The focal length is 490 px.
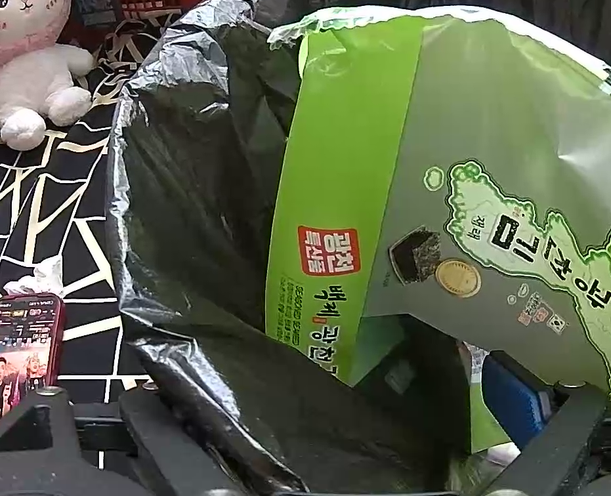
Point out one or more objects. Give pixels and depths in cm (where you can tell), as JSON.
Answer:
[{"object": "phone", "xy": [20, 353], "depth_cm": 34.4}, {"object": "large green seaweed snack packet", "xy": [502, 196]}]

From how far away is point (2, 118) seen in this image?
0.474 m

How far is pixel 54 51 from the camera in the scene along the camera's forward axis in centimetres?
50.4

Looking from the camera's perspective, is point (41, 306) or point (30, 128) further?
point (30, 128)

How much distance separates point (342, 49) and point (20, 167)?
490 millimetres

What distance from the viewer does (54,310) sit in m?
0.364

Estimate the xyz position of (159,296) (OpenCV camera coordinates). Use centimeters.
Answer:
(-3.0, 1.0, 9.8)

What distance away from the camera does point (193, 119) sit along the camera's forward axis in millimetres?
149

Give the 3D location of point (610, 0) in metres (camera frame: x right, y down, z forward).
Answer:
(0.160, -0.135, 0.202)

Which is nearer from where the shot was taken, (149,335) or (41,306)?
(149,335)

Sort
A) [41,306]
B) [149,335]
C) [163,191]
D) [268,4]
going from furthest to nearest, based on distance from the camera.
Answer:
[41,306] → [268,4] → [163,191] → [149,335]

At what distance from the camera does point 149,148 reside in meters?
0.130

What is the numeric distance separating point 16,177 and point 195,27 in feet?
1.364

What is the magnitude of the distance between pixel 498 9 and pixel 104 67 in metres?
0.511

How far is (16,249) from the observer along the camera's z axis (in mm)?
413

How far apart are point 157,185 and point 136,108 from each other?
0.085 ft

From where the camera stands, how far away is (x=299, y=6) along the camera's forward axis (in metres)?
0.197

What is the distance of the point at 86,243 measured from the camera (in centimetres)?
41.0
